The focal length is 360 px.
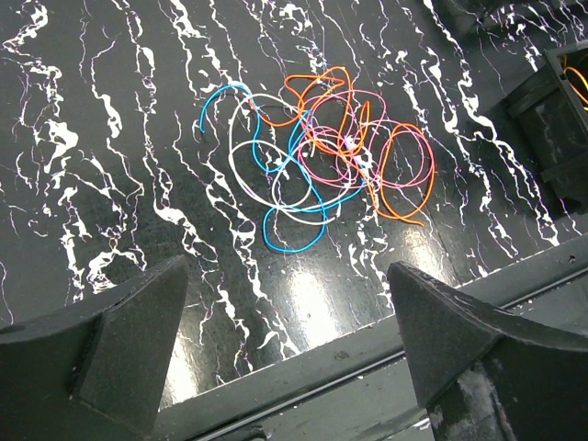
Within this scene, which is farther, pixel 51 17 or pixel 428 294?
pixel 51 17

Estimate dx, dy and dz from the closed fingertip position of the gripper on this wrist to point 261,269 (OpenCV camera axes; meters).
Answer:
(-0.033, 0.027, 0.216)

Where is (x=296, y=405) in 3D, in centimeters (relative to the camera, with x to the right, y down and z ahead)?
(0.1, 17.4, 34.1)

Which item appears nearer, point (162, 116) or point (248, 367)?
point (248, 367)

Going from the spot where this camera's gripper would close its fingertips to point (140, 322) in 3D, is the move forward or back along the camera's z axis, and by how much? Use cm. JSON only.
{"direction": "back", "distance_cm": 4.9}

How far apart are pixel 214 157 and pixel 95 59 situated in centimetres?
17.5

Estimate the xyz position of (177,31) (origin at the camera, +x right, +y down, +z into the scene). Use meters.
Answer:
(-0.137, -0.225, 0.415)

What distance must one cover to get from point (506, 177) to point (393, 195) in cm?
14.9

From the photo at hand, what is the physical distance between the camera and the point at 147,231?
0.36 m

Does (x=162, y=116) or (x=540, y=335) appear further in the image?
(x=162, y=116)

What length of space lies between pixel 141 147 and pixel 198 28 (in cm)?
16.3

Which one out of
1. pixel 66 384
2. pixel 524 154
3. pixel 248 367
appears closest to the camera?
pixel 66 384

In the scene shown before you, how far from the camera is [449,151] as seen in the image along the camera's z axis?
0.43 meters

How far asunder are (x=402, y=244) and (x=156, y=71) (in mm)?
336

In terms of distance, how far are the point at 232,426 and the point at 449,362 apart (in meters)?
0.30

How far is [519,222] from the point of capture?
41.9cm

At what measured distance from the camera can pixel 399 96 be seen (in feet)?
1.43

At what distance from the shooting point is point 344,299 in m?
0.37

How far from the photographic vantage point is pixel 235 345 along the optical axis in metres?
0.34

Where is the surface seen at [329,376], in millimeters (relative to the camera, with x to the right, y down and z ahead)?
(35, 155, 363)

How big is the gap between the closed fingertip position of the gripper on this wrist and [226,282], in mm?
222

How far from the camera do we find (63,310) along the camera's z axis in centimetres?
8.8

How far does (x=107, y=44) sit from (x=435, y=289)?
0.44 metres

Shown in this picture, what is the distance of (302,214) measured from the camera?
38.4cm

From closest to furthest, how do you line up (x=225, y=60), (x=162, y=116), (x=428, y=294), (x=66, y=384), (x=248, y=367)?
(x=66, y=384)
(x=428, y=294)
(x=248, y=367)
(x=162, y=116)
(x=225, y=60)

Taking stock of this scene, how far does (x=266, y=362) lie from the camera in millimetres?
346

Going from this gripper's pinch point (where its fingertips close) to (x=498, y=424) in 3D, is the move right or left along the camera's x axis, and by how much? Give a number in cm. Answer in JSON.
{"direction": "right", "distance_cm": 4.5}
